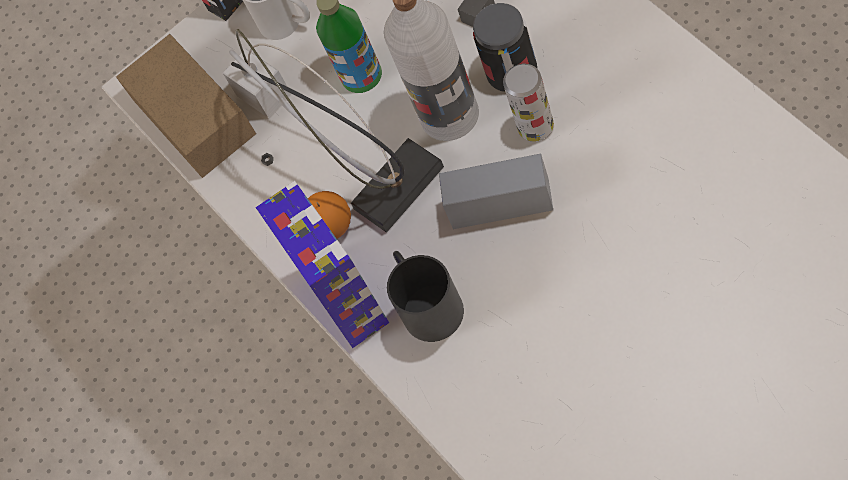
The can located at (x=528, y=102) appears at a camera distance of 2.10 metres.
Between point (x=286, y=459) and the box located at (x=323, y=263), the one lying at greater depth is point (x=286, y=459).
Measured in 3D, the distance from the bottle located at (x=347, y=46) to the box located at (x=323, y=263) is 0.39 metres.
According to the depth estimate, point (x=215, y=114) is 2.25 metres from the camera.
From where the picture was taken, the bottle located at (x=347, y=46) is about 2.19 metres away.
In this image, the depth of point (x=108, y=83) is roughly 2.41 metres.
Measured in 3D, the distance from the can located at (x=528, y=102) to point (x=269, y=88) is 0.35 metres.
